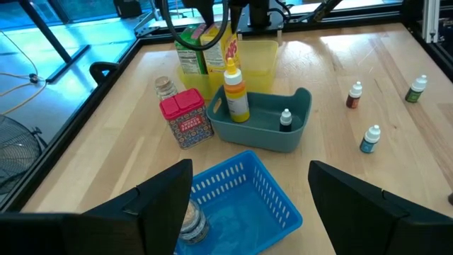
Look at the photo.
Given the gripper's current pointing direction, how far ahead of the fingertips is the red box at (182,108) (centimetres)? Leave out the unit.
23.8
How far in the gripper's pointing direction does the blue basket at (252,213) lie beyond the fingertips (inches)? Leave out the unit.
5.8
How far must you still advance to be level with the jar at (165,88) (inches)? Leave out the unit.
13.6
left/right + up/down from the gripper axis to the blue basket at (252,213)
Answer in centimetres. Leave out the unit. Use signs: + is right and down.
[2.0, 15.0]
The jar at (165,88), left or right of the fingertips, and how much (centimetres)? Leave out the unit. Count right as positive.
-13.3
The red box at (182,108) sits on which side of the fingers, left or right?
left
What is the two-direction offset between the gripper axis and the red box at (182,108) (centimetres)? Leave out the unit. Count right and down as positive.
[-8.0, 3.3]
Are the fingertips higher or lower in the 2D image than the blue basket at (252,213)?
Higher
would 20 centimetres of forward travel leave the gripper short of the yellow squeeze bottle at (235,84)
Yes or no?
Yes
